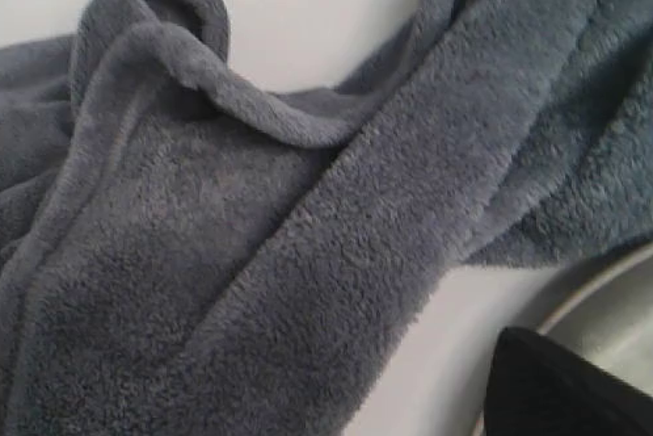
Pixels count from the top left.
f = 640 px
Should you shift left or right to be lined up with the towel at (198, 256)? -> Left, no doubt.
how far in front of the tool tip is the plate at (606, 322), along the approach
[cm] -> That'd be 9 centimetres.
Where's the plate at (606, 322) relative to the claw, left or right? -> I'd say right.
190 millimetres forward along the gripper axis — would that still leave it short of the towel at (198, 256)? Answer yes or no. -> No
